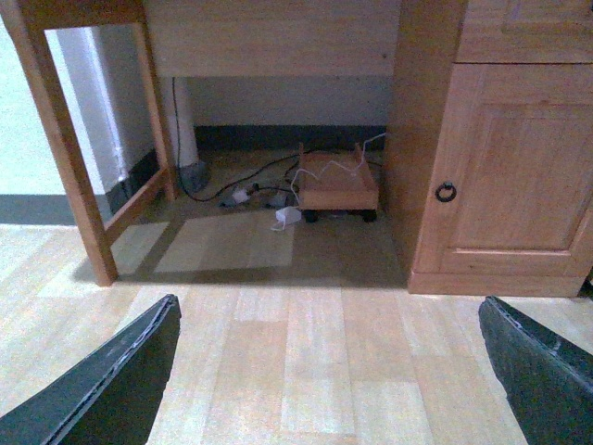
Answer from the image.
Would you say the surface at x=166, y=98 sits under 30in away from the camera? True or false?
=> false
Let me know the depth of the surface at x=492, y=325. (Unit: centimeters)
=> 9.4cm
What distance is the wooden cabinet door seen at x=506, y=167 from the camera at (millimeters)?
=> 742mm
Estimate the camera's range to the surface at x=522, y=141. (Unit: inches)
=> 28.2in
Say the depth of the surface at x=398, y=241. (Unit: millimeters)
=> 1002mm
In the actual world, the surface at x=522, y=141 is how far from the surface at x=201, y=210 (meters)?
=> 0.992m
